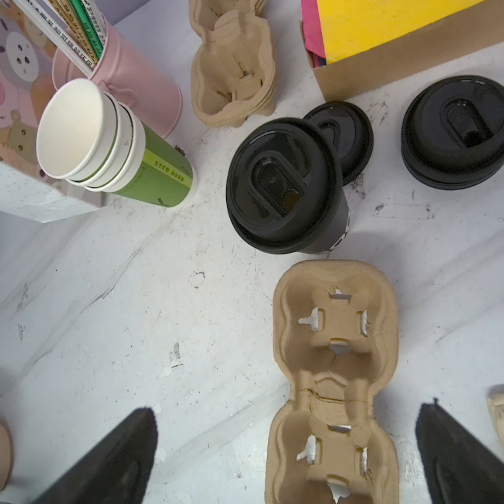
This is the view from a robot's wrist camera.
Reading the picture like a line of English text, which of the brown pulp cup carrier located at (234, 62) or the pink straw cup would you reach last?
A: the pink straw cup
B: the brown pulp cup carrier
B: the brown pulp cup carrier
If x-coordinates increased from the right edge toward the left edge, would the brown pulp cup carrier have a lower x-coordinate than the pink straw cup?
A: no
B: yes
B: yes
